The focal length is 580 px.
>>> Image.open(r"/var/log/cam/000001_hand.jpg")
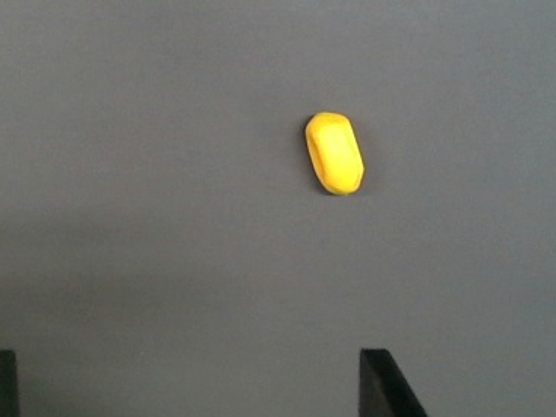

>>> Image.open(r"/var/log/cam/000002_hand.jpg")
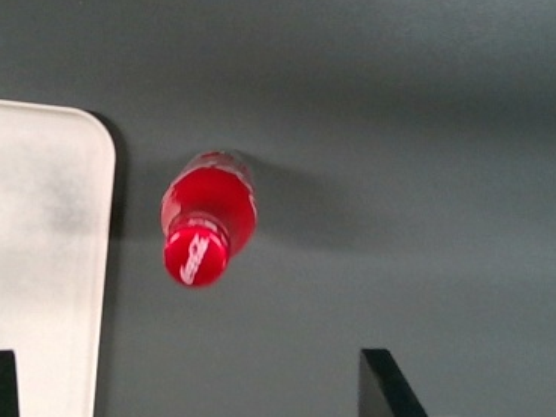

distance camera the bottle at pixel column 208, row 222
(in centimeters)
24.5

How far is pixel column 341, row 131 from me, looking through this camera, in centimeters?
41.8

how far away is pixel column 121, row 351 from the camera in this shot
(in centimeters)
43.9

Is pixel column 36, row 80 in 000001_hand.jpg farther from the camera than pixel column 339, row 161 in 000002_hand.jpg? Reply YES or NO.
YES

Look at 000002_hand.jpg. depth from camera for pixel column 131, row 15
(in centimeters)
38.9

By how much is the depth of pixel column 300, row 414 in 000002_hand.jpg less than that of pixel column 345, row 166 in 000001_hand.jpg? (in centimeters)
8.9

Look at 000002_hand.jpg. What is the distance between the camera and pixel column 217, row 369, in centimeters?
44.7

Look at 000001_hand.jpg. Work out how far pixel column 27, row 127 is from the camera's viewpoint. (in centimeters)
55.6

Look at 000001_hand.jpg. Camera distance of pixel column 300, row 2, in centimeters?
55.0

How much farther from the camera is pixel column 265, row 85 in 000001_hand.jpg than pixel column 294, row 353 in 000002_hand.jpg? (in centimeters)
11.8

